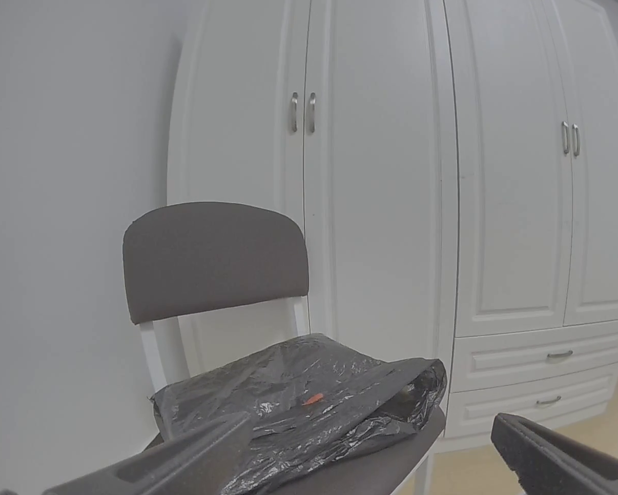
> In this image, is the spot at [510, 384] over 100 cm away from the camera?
nope
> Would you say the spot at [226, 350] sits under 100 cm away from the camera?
yep
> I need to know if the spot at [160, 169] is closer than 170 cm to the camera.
yep
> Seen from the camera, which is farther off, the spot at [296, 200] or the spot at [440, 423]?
the spot at [296, 200]
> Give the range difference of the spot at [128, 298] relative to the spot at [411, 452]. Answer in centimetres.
14.4 cm
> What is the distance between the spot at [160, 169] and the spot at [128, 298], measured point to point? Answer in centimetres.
47.2 cm
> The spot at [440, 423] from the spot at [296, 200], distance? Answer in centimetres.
58.3 cm
